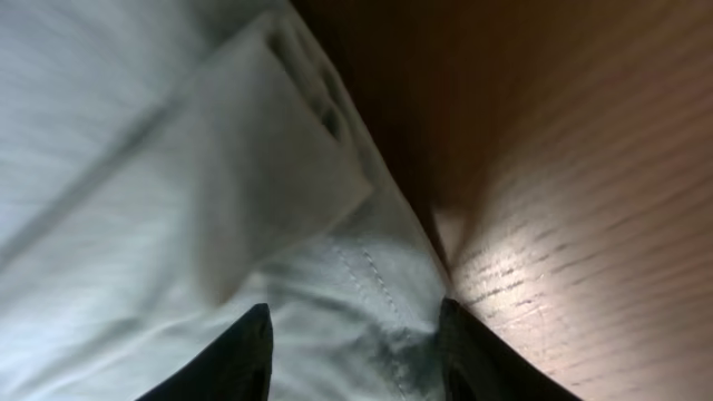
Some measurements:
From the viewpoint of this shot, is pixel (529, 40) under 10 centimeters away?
Yes
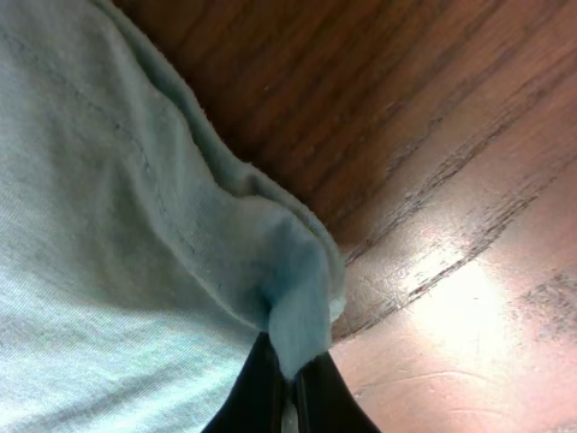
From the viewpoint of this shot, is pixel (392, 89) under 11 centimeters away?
Yes
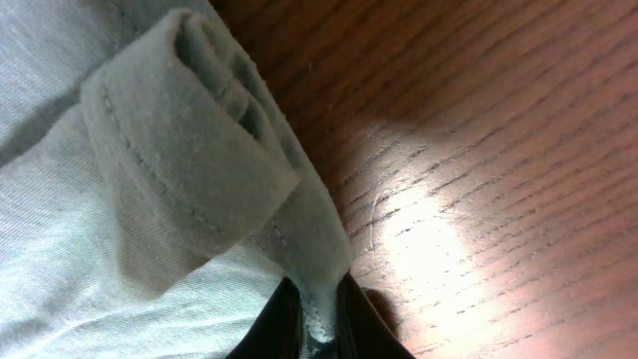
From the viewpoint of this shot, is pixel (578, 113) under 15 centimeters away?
Yes
